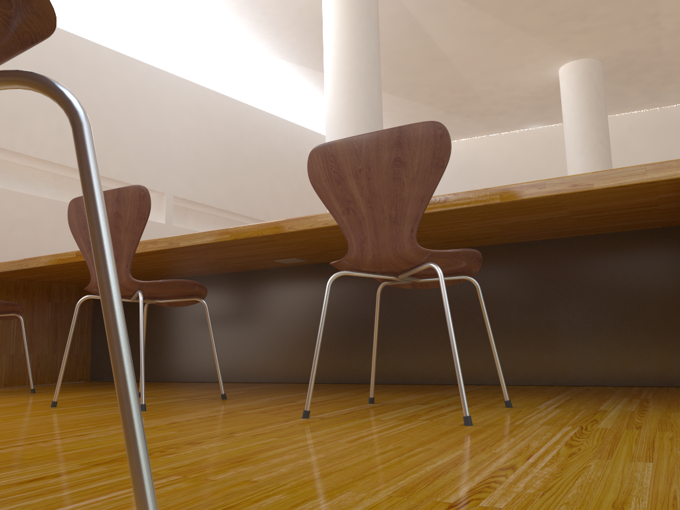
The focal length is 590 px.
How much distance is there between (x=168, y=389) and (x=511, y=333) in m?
1.49

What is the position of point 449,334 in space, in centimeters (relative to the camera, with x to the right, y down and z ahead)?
(24, 18, 131)

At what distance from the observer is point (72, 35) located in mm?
4292

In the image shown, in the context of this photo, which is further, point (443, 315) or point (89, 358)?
point (89, 358)

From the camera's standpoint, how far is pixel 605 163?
19.3 ft

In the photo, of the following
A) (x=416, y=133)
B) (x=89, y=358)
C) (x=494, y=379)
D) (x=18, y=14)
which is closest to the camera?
(x=18, y=14)

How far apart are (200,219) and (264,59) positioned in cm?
177

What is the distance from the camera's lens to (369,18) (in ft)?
14.2

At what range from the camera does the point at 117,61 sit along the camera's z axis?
4631 mm

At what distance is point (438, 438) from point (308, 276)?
1.77 meters

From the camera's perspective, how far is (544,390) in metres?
2.05

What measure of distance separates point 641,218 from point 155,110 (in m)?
4.08

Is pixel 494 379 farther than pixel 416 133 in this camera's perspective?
Yes

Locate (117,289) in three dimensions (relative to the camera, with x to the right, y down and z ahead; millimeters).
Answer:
(-137, 21, 362)

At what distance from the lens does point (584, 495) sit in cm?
67

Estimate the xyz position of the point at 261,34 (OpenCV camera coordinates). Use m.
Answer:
(-0.74, -2.06, 5.51)

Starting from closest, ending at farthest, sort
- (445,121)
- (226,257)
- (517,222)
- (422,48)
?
(517,222) → (226,257) → (422,48) → (445,121)

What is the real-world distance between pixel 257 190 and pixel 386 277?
4750 mm

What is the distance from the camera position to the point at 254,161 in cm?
609

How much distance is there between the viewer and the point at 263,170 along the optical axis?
20.4 ft

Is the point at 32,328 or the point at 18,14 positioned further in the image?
the point at 32,328

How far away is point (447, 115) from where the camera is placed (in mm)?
7476

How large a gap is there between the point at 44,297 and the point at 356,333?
183cm
